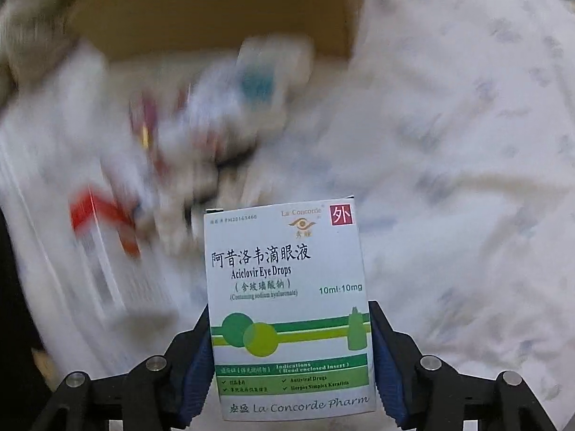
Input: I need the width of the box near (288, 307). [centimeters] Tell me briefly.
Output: About 5.4 centimetres, judging by the image.
